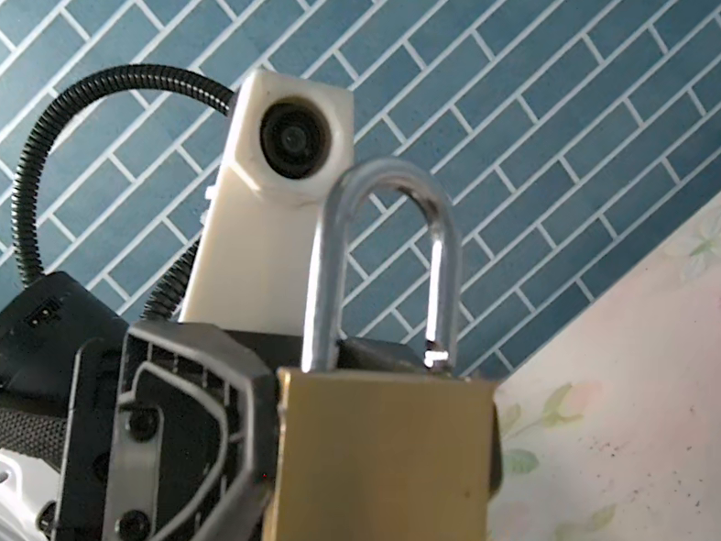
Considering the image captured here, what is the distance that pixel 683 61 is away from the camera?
69.7 centimetres

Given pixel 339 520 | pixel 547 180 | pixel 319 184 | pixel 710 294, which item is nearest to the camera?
pixel 339 520

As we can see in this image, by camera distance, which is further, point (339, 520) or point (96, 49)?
point (96, 49)

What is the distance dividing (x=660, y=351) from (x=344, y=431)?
1.724 feet

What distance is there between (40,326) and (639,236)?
2.227 ft

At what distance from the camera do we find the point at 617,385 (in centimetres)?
55.0

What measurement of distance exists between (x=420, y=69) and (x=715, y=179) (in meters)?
0.370

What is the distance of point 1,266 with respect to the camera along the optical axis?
68.2 cm

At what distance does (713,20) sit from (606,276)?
28.8cm

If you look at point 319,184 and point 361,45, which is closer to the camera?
point 319,184

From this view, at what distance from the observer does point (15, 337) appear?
0.737 feet

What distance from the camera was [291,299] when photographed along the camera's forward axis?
0.656ft

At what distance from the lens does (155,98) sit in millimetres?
658

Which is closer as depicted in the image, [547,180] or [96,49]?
[96,49]

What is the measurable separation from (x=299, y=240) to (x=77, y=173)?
1.825ft

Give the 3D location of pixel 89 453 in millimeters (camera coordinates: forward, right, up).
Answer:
(155, -68, -44)

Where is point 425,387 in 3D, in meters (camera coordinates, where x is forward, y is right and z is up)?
(0.099, 0.011, -0.018)

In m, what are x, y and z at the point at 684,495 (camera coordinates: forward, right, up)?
(0.419, 0.222, -0.145)

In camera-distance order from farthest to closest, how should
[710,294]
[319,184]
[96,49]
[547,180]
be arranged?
1. [547,180]
2. [96,49]
3. [710,294]
4. [319,184]

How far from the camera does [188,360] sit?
0.431 feet

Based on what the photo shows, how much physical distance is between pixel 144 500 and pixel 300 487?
2.74 inches

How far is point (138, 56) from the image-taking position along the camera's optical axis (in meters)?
0.649

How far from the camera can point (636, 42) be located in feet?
2.259
